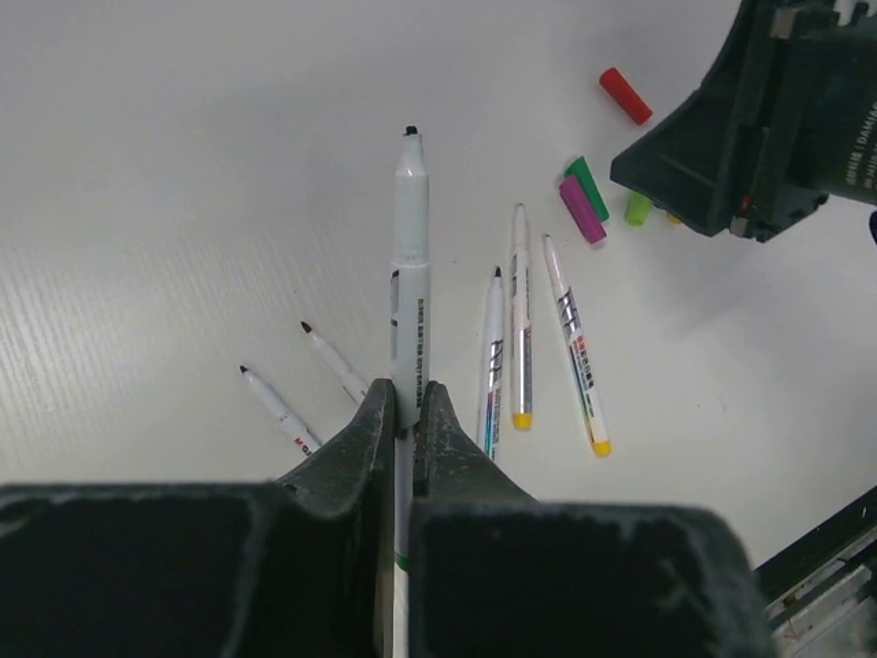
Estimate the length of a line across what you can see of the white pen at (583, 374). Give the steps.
Actual size: about 12.8 cm
Edge pixels: (550, 238), (603, 455)
Size in the image = sqrt((603 - 550)^2 + (455 - 238)^2) = 223 px
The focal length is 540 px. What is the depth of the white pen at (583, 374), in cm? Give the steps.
Distance from the camera = focal length * actual size / size in the image = 540 * 12.8 / 223 = 31.0 cm
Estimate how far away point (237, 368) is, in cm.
25.8
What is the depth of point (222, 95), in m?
0.28
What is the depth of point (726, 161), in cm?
22.6
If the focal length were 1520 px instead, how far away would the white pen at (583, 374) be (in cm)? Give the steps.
Distance from the camera = focal length * actual size / size in the image = 1520 * 12.8 / 223 = 87.2 cm
